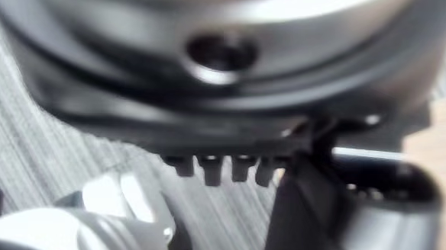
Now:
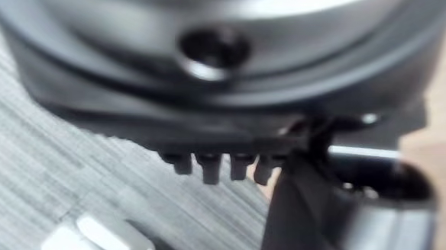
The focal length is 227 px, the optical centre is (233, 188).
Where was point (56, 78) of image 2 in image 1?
on the gripper
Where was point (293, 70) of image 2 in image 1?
moved
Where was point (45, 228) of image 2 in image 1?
[91, 172]
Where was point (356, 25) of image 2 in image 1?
moved
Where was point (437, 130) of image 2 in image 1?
out of view
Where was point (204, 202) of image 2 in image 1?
[233, 205]
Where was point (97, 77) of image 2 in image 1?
on the gripper
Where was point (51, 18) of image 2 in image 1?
moved
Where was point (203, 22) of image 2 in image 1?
moved
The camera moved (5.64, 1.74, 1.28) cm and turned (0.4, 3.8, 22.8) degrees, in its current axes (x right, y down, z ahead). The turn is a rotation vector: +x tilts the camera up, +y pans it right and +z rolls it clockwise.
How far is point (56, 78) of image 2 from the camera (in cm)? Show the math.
Match in image 1: it moves with the camera, so can't triangulate
Estimated depth ≈ 4.3 cm
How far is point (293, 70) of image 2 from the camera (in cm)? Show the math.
Match in image 1: it moved, so can't triangulate
Estimated depth ≈ 4.5 cm
